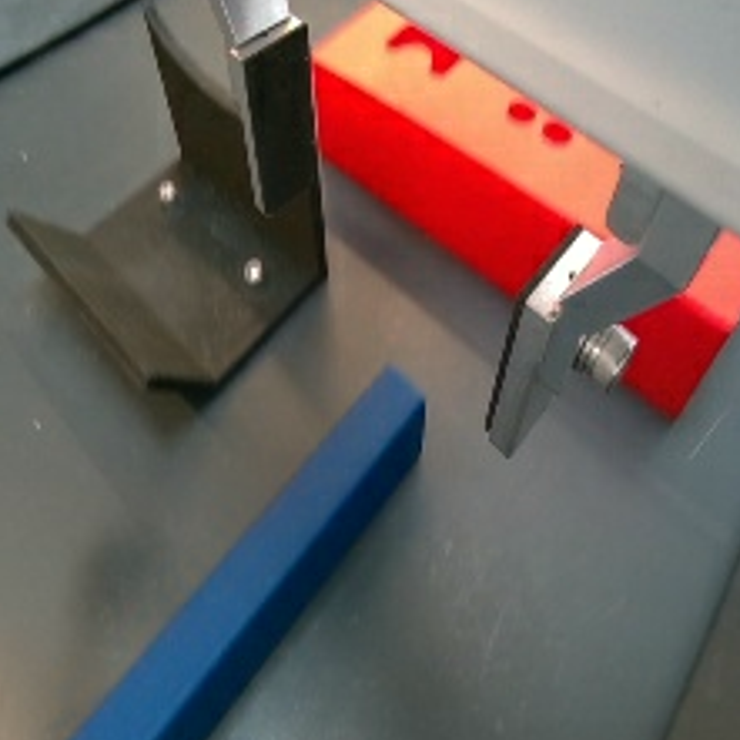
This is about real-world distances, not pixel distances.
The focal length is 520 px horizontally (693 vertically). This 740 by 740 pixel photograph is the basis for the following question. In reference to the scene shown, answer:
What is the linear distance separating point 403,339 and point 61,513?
16.7 centimetres

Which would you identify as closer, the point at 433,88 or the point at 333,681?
the point at 333,681

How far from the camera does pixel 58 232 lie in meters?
0.271

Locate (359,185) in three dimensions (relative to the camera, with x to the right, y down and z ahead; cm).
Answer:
(-0.6, -8.3, 31.7)

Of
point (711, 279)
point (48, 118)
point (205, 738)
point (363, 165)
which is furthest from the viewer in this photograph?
point (48, 118)

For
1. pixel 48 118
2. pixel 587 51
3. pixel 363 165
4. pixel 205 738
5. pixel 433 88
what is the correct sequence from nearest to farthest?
pixel 587 51
pixel 205 738
pixel 433 88
pixel 363 165
pixel 48 118

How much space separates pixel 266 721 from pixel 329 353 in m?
0.128

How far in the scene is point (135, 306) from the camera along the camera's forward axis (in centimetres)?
25.7

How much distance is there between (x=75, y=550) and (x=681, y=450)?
10.43 inches

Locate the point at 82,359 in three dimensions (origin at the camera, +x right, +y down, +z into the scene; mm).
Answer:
(-146, -4, 261)

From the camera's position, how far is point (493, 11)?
7.5 cm

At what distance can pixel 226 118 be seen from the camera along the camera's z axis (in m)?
0.263

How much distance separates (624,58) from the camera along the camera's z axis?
6.5 centimetres

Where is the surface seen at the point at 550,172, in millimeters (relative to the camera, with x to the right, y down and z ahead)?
(83, -68, 241)

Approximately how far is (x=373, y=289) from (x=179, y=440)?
0.371 feet

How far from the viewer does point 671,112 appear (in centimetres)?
6.3

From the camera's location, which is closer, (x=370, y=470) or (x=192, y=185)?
(x=370, y=470)

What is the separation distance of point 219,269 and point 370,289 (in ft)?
0.265

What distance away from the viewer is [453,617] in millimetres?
201

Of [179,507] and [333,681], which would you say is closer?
[333,681]

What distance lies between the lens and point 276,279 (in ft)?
0.899

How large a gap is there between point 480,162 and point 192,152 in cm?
17.0

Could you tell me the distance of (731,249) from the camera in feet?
0.714
